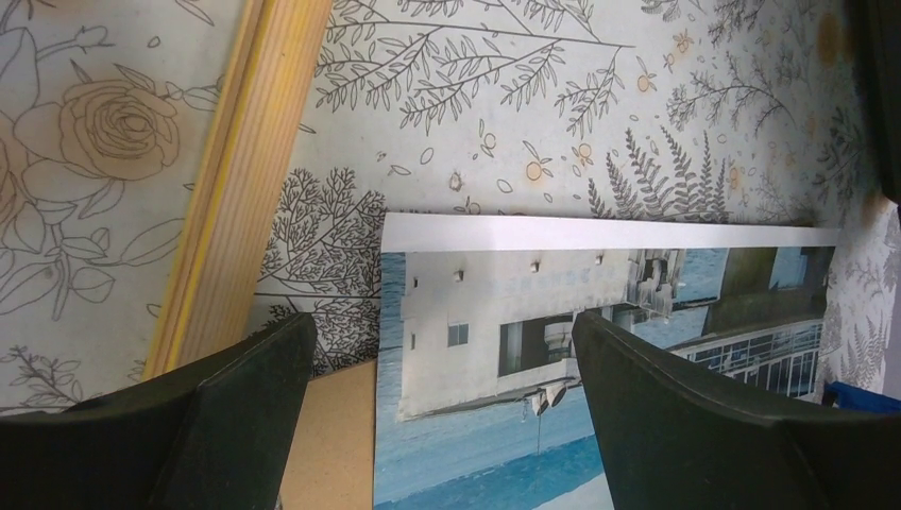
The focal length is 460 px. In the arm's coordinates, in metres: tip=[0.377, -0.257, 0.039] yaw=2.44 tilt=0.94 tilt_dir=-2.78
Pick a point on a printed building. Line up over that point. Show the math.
Printed building: pixel (492, 305)
Going straight down, the gripper lands at: (415, 307)
Gap right in the image ≈ 0.035 m
Gap up in the image ≈ -0.003 m
Image right, in the arm's axes = (cos(yaw), sin(yaw)) = (cos(2.44), sin(2.44)) = (-0.764, 0.645)
Image up, in the arm's axes = (-sin(yaw), cos(yaw)) = (-0.645, -0.764)
Move = gap right × image right + gap up × image up = 0.035 × (-0.764, 0.645) + (-0.003) × (-0.645, -0.764) = (-0.025, 0.025) m
Goal = tip + move = (0.377, -0.257) + (-0.025, 0.025) = (0.352, -0.232) m
Length of the move = √((-0.025)² + 0.025²) = 0.035 m
Already lined up (within 0.02 m)? 0.035 ≥ 0.02, so no
